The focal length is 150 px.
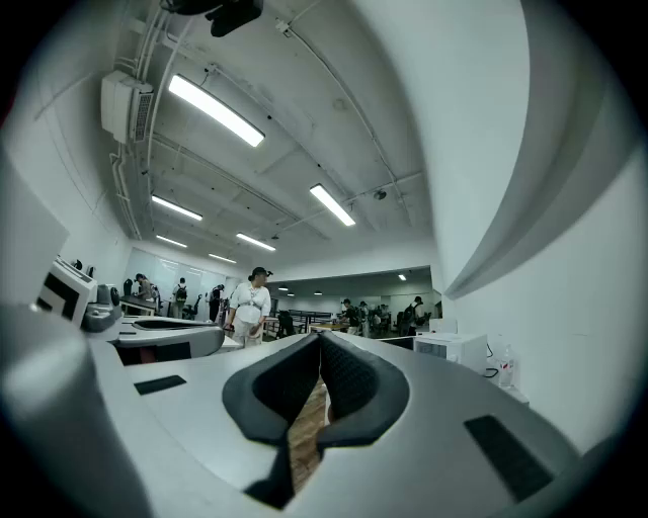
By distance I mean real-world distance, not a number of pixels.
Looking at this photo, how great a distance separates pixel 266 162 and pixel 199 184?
205.1 centimetres

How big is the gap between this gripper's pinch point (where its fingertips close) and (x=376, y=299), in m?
6.09

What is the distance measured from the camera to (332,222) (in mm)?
3799

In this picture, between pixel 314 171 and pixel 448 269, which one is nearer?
pixel 448 269

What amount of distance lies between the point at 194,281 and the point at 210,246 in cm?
160.7

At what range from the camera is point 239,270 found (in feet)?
20.37

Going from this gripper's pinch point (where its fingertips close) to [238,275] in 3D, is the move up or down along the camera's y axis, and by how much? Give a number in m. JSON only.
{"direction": "down", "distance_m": 0.809}

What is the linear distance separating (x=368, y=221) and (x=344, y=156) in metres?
1.84

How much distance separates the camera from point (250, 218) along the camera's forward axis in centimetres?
416.0

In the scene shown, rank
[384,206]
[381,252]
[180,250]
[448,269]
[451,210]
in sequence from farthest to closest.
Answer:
[180,250] → [381,252] → [384,206] → [448,269] → [451,210]

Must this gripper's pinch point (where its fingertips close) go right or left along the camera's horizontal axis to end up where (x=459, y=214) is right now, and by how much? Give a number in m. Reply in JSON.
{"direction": "right", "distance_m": 0.929}

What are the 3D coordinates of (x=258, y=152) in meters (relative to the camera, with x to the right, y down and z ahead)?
(-1.018, -1.652, 2.072)

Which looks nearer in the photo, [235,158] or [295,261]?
[235,158]

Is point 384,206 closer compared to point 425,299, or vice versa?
point 384,206

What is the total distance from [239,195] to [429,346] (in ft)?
13.76

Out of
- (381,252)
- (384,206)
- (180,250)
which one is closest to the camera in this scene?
(384,206)

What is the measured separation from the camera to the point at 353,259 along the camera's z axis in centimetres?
394.0

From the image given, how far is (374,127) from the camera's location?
1.42 metres

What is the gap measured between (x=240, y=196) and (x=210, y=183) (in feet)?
2.57

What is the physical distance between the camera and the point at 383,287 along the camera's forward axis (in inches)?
225.07

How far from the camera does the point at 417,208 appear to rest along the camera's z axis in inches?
102.68

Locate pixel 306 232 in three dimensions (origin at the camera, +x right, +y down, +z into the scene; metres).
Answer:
(-0.499, -0.721, 4.619)

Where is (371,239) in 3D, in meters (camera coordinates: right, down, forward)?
(1.232, -0.422, 3.795)

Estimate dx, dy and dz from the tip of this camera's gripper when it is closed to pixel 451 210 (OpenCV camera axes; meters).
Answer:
(1.051, -0.419, 0.903)

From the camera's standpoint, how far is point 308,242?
515.2 centimetres

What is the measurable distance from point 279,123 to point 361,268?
3303mm

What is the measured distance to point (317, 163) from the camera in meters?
2.24
